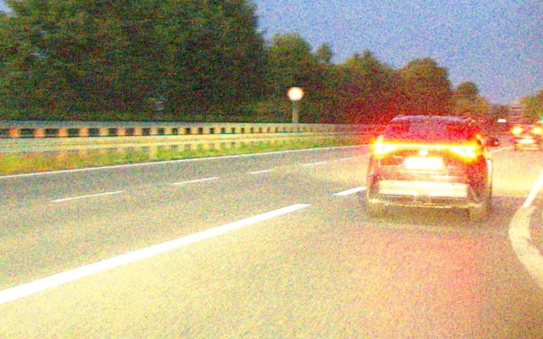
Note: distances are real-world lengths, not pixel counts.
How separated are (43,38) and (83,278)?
2433 inches

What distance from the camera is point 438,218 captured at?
669 inches

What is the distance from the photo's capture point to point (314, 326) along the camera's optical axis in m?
8.15

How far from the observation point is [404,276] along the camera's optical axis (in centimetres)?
1073

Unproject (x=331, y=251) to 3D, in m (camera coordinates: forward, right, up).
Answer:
(12.63, 0.68, -0.87)

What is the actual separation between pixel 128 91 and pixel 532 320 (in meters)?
71.4

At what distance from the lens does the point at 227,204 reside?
18.3 metres

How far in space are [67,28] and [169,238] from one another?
55.4 metres

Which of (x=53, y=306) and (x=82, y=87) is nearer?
(x=53, y=306)

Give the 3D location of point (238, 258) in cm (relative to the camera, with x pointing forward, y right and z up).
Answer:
(1184, -35, -89)

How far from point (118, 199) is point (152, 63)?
5971cm

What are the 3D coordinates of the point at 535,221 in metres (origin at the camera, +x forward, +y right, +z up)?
(16.84, 3.95, -0.74)

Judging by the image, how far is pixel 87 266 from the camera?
424 inches

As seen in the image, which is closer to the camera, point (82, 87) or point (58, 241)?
point (58, 241)

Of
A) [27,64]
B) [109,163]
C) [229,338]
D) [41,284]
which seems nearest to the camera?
[229,338]

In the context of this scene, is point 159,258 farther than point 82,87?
No

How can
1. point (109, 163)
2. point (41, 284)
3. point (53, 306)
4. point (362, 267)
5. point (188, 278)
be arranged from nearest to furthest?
point (53, 306)
point (41, 284)
point (188, 278)
point (362, 267)
point (109, 163)

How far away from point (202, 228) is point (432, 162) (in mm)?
3804

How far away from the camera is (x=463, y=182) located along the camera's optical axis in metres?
16.2

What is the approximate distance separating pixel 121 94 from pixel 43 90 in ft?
35.5

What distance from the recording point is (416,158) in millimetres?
16351

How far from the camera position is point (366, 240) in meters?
13.8

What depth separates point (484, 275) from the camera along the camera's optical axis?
10994 mm
